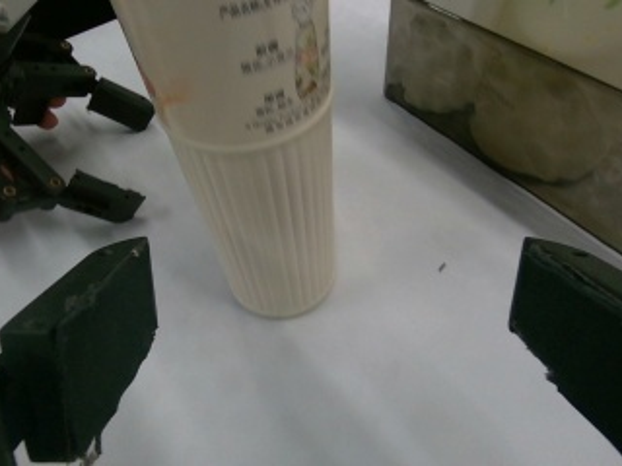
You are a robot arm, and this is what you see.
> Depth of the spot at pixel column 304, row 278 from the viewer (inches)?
The estimated depth of the spot at pixel column 304, row 278 from the camera is 7.5 in.
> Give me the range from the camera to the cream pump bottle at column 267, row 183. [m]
In this image, the depth of the cream pump bottle at column 267, row 183 is roughly 0.143 m.
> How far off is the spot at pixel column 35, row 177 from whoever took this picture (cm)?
In this image, the depth of the spot at pixel column 35, row 177 is roughly 20.5 cm.
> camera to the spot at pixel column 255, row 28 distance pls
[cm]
Looking through the camera, the spot at pixel column 255, row 28 is about 10.4 cm away.
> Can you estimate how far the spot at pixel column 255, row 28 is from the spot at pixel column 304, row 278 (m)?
The segment joining the spot at pixel column 304, row 278 and the spot at pixel column 255, row 28 has a length of 0.113 m.
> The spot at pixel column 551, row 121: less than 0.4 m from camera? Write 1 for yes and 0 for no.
1
